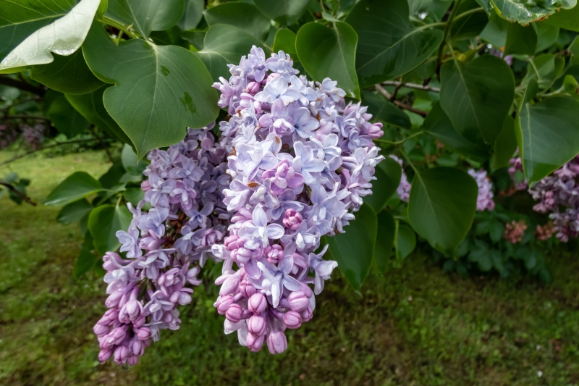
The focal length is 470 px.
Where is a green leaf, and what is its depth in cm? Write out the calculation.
Location: (152, 89)
Edges: (87, 43), (204, 125)
Apparent size = √((204 − 87)² + (125 − 43)²) = 143 px
Actual size ≈ 7.5 cm
Distance = focal length × actual size / apparent size = 470 × 7.5 / 143 = 24.7 cm
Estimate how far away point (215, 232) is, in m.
0.277
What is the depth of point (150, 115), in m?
0.238
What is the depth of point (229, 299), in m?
0.216
